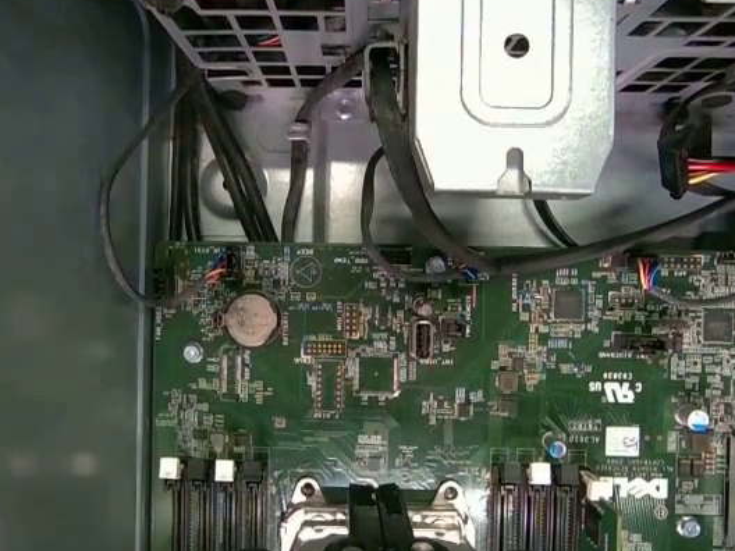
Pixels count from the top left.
estimated 3D distance, the motherboard @ (458, 352) to the spot at pixel (634, 547):
4.1 in
the spot at pixel (479, 369) depth from viewpoint:
8.5 in
d(the spot at pixel (583, 285), the spot at pixel (698, 324)):
1.8 in
camera range to the motherboard @ (458, 352):
8.5 in
the spot at pixel (698, 324) distance from lens:
8.6 in
direct distance the spot at pixel (160, 450)–the spot at pixel (280, 425):
1.9 in
the spot at pixel (160, 450) distance from viewpoint:
8.5 in
